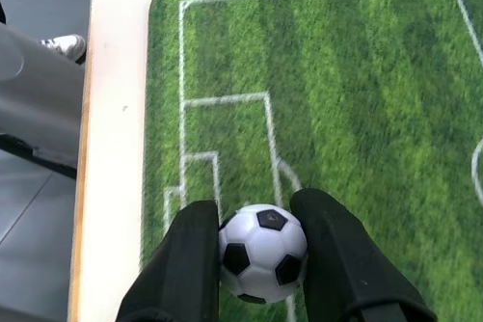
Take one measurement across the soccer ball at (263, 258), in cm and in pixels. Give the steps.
Physical span: about 2.2 cm
Opposite edges: (263, 204), (263, 303)
Span in pixels = 303 - 204 = 99 px
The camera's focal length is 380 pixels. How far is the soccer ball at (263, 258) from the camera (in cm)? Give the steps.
Depth = focal length * physical span / span in pixels = 380 * 2.2 / 99 = 8.4 cm
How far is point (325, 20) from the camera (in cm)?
14.9
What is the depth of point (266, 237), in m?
0.08
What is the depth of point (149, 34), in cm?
15.5
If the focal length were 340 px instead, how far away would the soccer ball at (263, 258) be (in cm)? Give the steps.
Depth = focal length * physical span / span in pixels = 340 * 2.2 / 99 = 7.6 cm
